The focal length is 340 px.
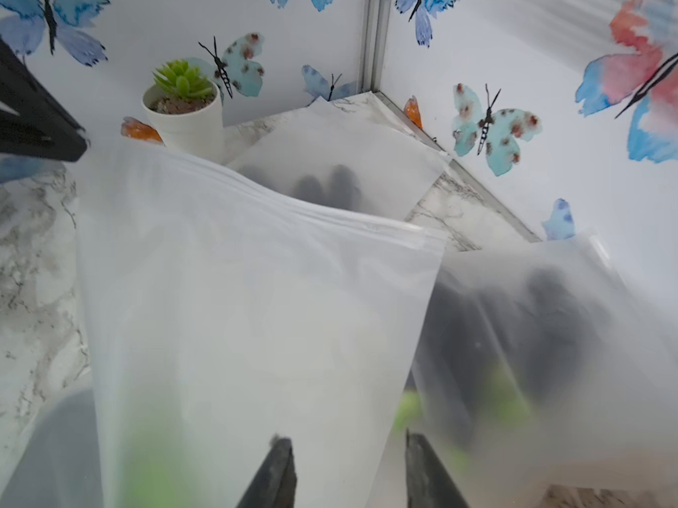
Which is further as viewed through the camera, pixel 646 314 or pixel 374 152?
pixel 374 152

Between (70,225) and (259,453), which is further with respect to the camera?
(70,225)

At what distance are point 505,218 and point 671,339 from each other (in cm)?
20.7

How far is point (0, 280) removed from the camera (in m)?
0.353

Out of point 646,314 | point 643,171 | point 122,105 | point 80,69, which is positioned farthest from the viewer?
point 122,105

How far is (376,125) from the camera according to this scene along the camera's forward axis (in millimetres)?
540

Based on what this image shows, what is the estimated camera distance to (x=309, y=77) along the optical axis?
2.022 ft

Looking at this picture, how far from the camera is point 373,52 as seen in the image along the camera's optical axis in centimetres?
61.4

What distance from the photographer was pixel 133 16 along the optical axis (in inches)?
17.76

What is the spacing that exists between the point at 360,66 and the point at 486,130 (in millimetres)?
295

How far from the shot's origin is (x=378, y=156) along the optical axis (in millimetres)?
476

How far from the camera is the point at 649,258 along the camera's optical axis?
344 millimetres

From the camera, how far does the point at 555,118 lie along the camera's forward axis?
0.389 metres

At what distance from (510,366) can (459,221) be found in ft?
0.672

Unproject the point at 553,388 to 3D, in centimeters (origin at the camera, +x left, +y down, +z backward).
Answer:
(-17.4, 10.3, -26.7)

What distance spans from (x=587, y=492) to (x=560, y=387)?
0.081 meters

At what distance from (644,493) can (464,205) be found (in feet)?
1.046

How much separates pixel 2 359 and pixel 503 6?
627 mm

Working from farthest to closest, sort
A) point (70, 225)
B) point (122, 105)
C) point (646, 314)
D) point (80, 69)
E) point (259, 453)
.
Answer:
point (122, 105), point (80, 69), point (70, 225), point (646, 314), point (259, 453)

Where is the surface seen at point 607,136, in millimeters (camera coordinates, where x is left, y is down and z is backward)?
(-279, -113, -349)

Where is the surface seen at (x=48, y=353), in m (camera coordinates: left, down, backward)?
(0.270, 0.087, -0.309)

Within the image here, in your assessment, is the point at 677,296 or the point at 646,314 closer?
the point at 677,296

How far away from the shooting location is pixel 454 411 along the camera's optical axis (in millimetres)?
254
